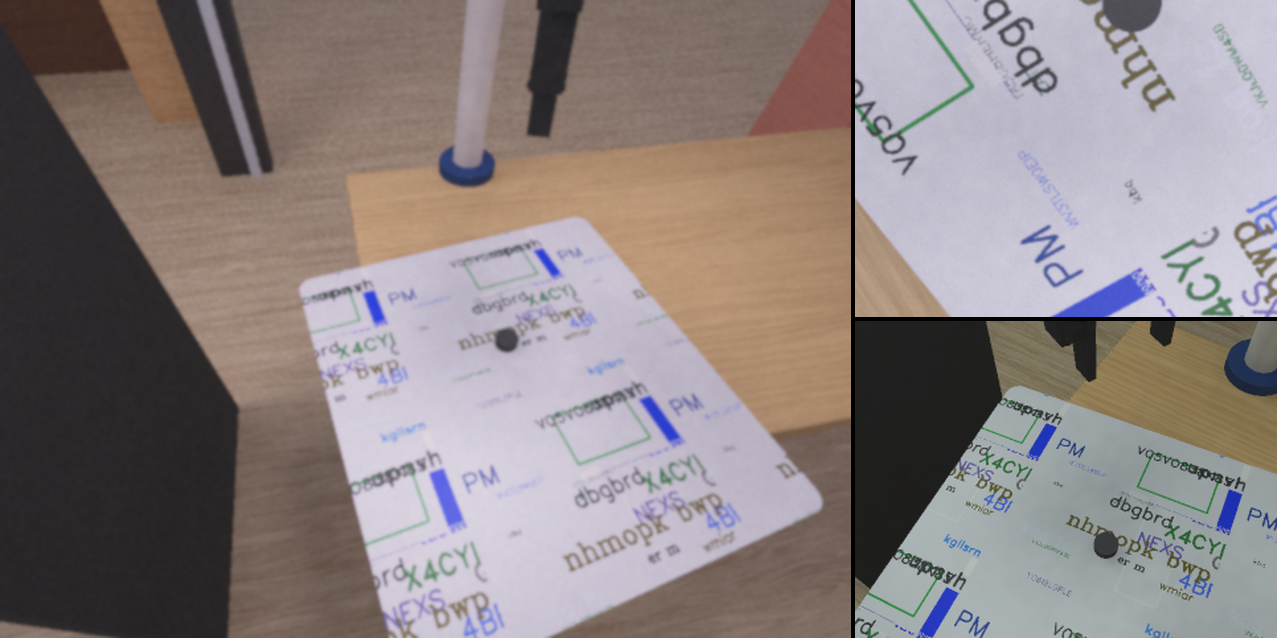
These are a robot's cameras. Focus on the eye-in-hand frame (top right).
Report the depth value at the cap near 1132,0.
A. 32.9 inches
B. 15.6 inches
B.
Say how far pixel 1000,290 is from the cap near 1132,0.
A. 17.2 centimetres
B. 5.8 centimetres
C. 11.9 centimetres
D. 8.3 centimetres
A.
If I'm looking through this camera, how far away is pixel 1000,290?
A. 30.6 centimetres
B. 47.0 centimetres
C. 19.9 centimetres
B.
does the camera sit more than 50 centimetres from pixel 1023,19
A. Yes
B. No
B.
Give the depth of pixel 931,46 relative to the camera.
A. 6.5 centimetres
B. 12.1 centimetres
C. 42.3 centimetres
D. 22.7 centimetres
C.
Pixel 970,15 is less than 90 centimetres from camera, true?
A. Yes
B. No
A.
